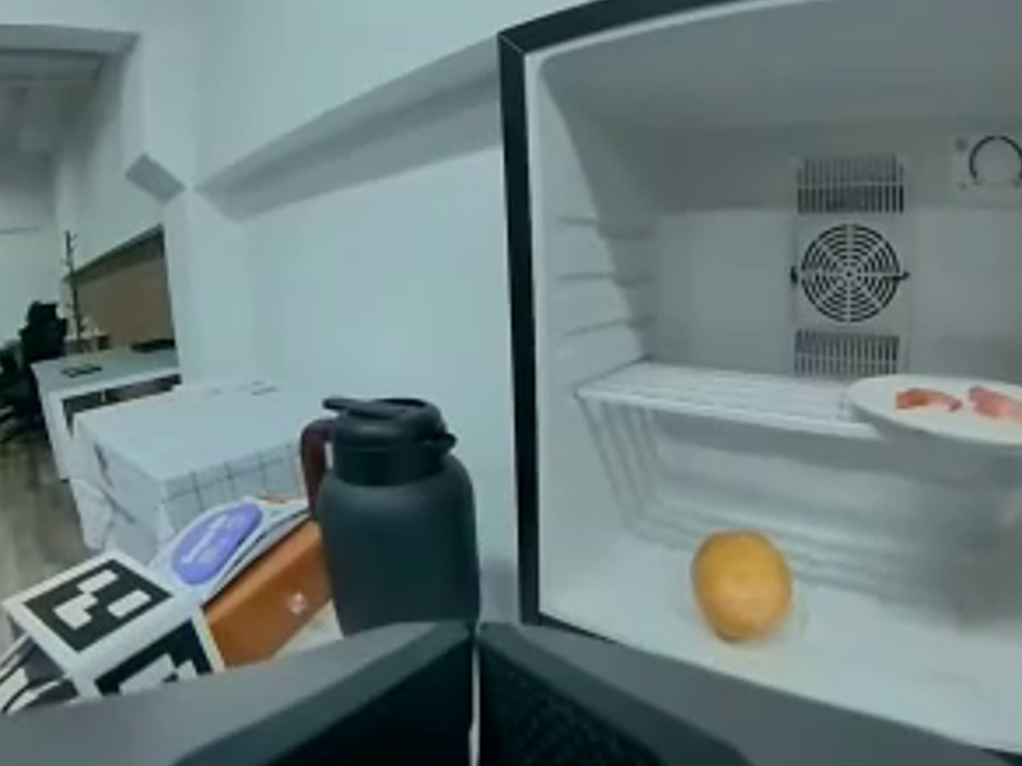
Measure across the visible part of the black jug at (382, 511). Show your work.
Actual span ≈ 12.1 cm
Endpoints: (321, 517), (471, 504)
Apparent span = sqrt((471 - 321)^2 + (517 - 504)^2) = 151 px
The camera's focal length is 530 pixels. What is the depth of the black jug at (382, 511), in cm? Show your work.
Depth = focal length * actual span / apparent span = 530 * 12.1 / 151 = 42.5 cm
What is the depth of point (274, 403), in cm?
137.3
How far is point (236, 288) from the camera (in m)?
2.027
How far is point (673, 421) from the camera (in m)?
0.530
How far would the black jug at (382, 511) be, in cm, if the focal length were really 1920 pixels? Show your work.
Depth = focal length * actual span / apparent span = 1920 * 12.1 / 151 = 153.9 cm
